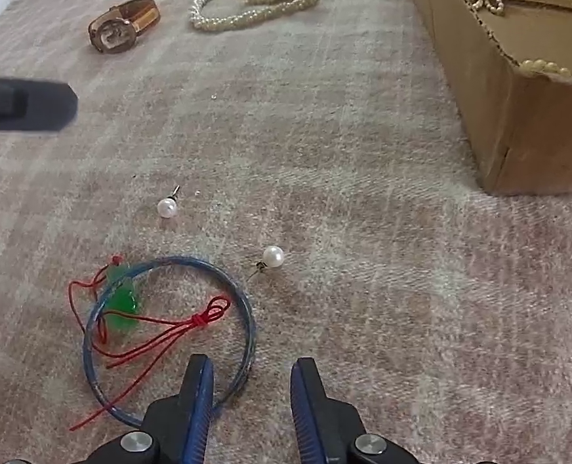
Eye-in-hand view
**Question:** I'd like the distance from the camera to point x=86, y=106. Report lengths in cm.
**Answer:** Point x=86, y=106 sits about 23.9 cm away.

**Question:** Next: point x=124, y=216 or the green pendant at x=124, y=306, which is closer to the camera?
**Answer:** That's the green pendant at x=124, y=306.

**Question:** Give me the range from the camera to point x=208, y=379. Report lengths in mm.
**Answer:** The camera is 97 mm from point x=208, y=379.

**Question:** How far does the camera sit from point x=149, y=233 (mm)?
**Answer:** Somewhere near 173 mm.

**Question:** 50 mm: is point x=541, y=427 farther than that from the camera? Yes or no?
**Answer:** yes

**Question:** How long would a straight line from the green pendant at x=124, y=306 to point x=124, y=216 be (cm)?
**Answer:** My estimate is 4.7 cm.

